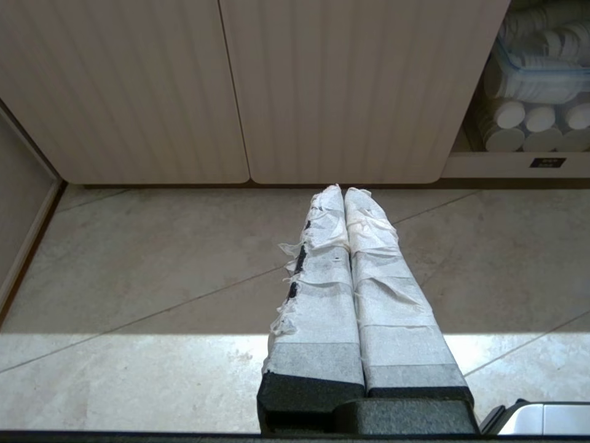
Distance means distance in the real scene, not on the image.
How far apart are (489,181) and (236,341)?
682 millimetres

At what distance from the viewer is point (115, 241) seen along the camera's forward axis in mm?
880

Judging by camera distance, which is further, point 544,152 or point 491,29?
point 544,152

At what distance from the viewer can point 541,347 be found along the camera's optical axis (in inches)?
27.99

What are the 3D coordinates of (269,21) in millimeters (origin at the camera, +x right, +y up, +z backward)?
(-37, 294, -592)

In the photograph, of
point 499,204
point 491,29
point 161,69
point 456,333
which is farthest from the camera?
point 499,204

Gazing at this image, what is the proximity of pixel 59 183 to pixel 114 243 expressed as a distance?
0.220 m

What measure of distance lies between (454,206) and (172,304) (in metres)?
0.650

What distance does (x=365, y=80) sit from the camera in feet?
2.205

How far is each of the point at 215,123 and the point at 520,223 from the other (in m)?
0.690

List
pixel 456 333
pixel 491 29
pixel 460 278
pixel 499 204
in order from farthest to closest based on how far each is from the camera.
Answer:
pixel 499 204, pixel 460 278, pixel 456 333, pixel 491 29

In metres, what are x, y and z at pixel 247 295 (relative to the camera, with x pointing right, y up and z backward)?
(-0.092, -0.148, -0.798)

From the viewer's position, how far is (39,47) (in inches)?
25.20

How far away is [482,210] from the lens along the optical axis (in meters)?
0.902

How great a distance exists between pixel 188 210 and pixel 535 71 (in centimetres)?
75.6

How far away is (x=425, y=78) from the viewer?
2.187 ft

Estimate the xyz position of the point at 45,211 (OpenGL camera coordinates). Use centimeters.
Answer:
(-55.2, 2.0, -90.3)

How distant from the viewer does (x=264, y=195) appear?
0.941 m

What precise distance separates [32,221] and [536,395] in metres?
1.036

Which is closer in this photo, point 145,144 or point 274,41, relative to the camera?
point 274,41

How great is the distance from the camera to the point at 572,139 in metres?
0.842

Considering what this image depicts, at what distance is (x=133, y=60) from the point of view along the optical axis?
65.1 centimetres

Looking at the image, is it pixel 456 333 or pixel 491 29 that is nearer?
pixel 491 29
